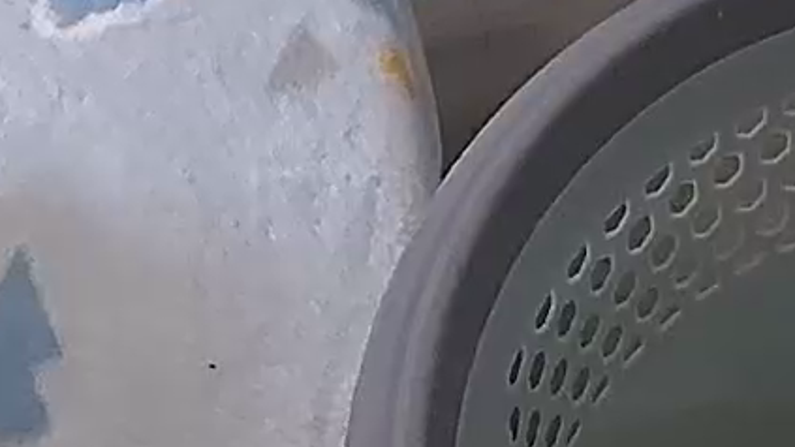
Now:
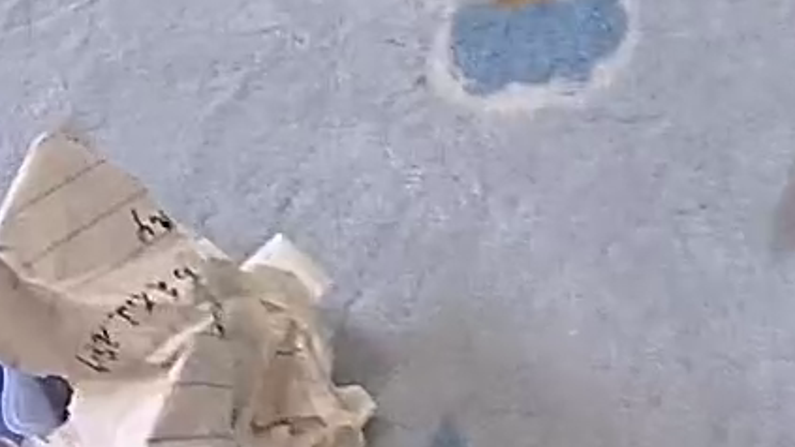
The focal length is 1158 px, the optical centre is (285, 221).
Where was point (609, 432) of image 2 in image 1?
[132, 238]
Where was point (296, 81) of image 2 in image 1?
out of view
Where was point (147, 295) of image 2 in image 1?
out of view
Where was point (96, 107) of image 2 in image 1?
out of view
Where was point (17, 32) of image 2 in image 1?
out of view
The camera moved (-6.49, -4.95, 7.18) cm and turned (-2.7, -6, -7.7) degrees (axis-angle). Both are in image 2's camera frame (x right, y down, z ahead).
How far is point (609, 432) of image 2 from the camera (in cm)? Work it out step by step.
Match in image 1: (132, 238)
Lens distortion: too large to triangulate
Depth by eye ≈ 19.9 cm
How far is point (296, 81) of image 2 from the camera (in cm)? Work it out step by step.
Match in image 1: out of view, so can't triangulate
Depth by eye ≈ 28.2 cm
